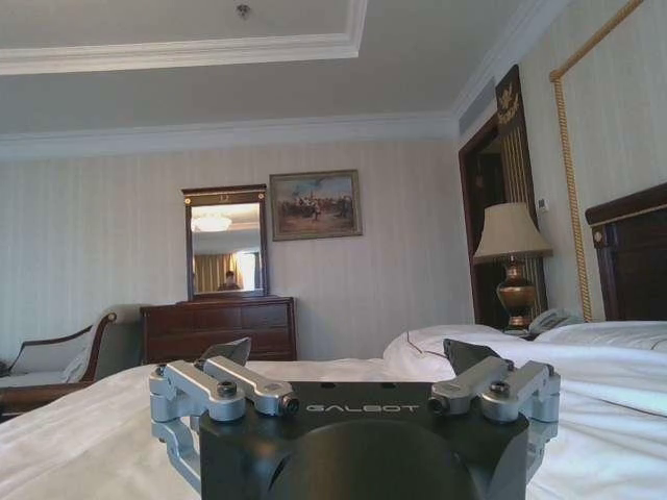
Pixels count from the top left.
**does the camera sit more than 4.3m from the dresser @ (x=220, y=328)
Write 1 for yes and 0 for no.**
0

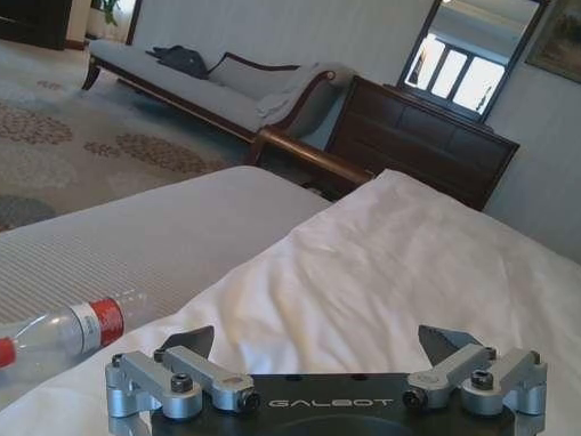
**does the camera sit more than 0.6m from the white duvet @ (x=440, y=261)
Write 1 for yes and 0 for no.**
1

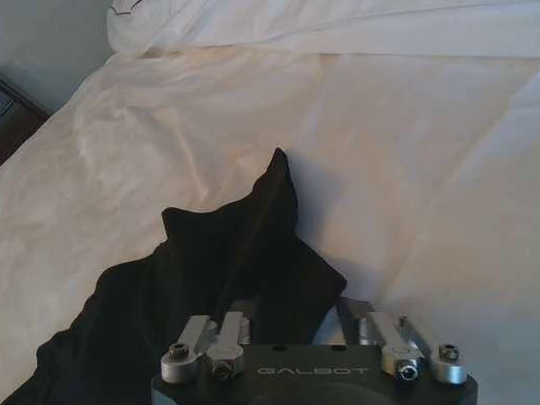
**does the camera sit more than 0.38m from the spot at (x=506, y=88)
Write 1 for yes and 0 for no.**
0

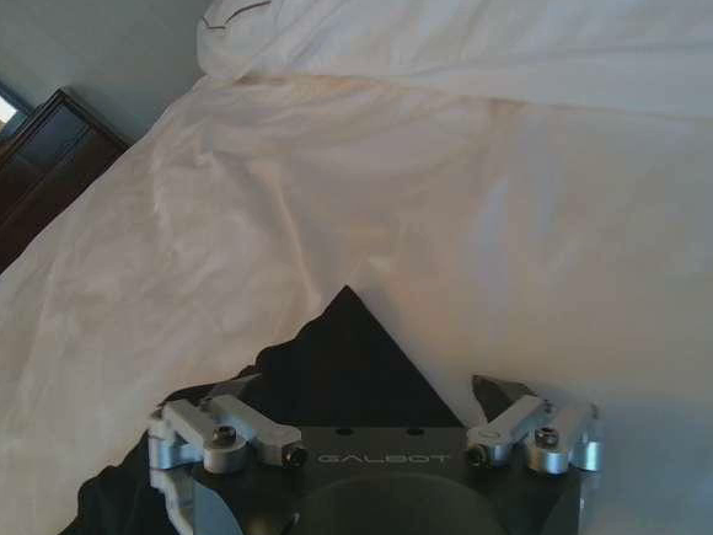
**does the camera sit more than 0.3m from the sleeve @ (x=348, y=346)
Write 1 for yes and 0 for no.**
0

